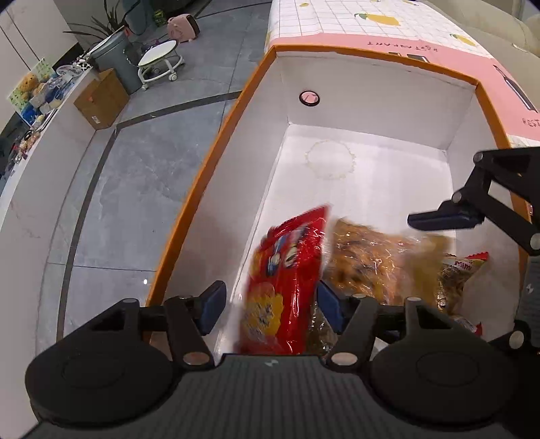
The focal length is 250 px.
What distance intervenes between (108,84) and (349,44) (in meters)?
1.301

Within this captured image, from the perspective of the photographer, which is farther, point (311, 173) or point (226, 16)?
point (226, 16)

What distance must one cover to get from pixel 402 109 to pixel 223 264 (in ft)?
0.787

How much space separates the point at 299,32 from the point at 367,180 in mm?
423

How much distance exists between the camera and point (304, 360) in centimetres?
6.0

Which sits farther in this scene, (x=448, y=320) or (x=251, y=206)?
(x=251, y=206)

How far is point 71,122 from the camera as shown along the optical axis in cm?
94.5

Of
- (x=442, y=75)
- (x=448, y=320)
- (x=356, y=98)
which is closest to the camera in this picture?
(x=448, y=320)

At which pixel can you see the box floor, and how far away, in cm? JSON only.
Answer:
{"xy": [364, 182], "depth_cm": 25.2}

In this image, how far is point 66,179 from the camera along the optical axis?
0.965m

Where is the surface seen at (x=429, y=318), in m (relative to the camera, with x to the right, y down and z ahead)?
(0.056, 0.033, 0.072)

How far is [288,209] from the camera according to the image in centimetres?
25.4

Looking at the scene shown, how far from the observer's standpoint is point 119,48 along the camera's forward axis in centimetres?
96.0

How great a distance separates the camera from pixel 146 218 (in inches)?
31.20

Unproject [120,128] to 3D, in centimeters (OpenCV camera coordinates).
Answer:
(-79.4, -51.5, 107.7)

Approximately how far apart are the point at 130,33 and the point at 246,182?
2.624m

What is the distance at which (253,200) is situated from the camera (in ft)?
0.781

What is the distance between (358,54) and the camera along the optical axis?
189 millimetres

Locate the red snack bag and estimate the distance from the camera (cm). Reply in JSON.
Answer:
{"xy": [287, 280], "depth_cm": 12.8}
